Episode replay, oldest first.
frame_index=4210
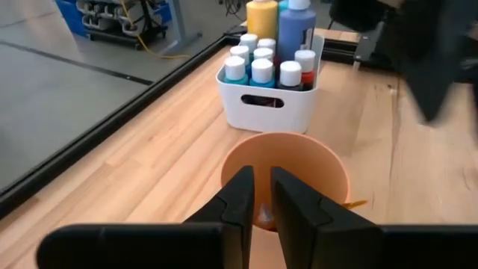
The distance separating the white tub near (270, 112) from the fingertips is 22.5cm.
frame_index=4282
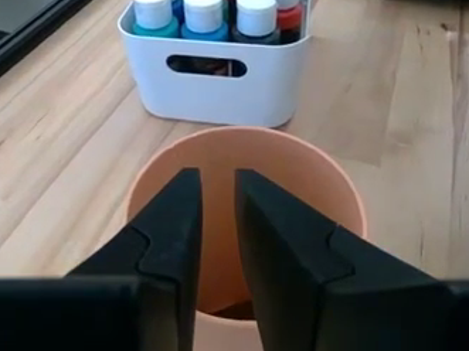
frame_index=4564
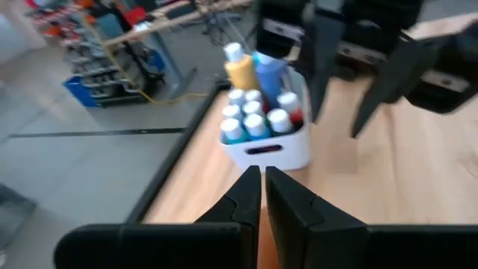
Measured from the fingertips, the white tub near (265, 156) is 26.2cm away.
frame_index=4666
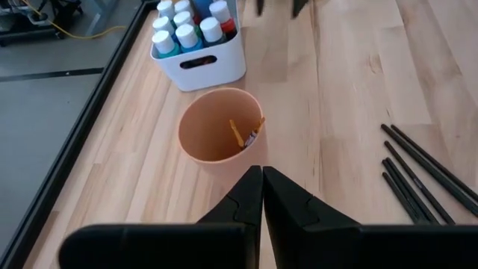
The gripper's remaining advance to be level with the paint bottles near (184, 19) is 28.9cm.
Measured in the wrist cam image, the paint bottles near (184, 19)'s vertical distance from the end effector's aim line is 9.7cm up.
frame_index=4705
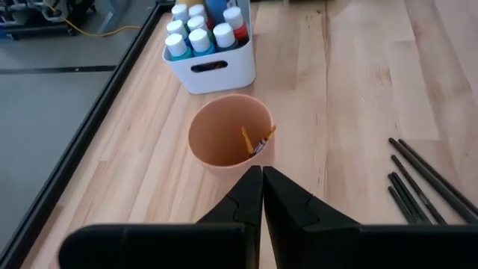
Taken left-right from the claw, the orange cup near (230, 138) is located 2.2cm to the left.
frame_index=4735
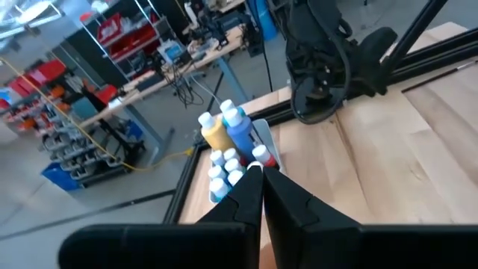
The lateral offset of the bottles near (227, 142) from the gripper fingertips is 3.8cm to the left.
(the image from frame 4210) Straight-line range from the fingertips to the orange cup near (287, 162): 6.9cm.
